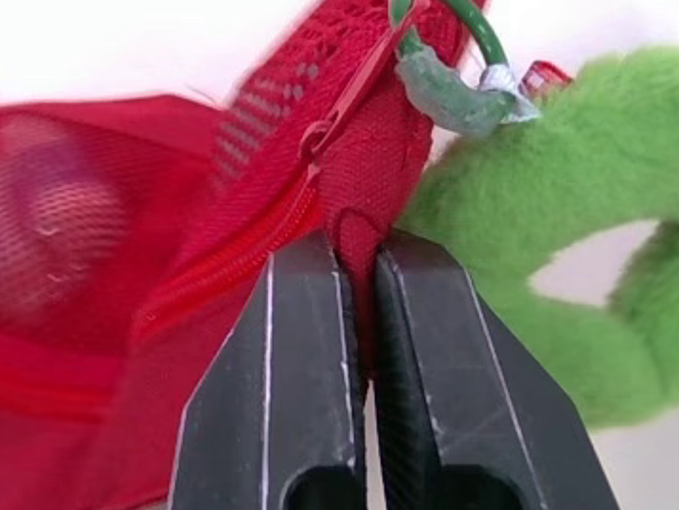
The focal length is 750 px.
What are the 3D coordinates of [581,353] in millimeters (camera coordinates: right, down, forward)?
(36, 15, 116)

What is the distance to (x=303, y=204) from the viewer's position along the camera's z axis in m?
0.109

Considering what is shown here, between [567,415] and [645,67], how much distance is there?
64mm

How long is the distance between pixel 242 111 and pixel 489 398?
0.342 ft

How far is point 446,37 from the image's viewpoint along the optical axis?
0.103m

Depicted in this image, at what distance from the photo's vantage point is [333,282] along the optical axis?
76 millimetres

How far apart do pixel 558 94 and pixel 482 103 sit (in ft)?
0.058

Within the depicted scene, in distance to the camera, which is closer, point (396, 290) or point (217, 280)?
point (396, 290)

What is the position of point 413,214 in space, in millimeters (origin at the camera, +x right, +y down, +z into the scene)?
(10, -6, 107)

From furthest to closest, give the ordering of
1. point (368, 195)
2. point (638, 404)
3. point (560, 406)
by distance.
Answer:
point (638, 404), point (368, 195), point (560, 406)

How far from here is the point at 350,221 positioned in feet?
0.295

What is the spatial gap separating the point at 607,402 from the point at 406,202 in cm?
4.7

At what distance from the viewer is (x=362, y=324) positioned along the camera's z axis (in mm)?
83

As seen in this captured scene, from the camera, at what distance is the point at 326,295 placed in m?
0.074

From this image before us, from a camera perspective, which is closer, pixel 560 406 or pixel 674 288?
pixel 560 406

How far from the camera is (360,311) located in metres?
0.084

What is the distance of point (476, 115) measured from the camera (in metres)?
0.095
